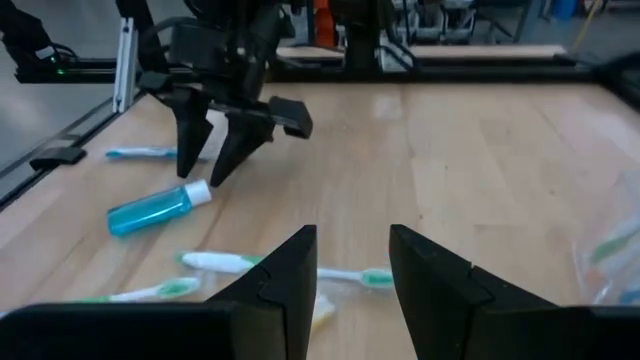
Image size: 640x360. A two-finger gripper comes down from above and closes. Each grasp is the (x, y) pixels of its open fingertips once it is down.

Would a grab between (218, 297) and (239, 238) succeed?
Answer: Yes

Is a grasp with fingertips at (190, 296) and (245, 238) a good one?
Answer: No

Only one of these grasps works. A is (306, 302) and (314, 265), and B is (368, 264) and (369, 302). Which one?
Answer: B

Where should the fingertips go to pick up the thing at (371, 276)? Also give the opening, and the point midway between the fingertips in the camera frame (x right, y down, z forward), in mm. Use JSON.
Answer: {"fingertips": [[365, 302], [368, 263]], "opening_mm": 34, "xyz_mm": [34, 75, 242]}

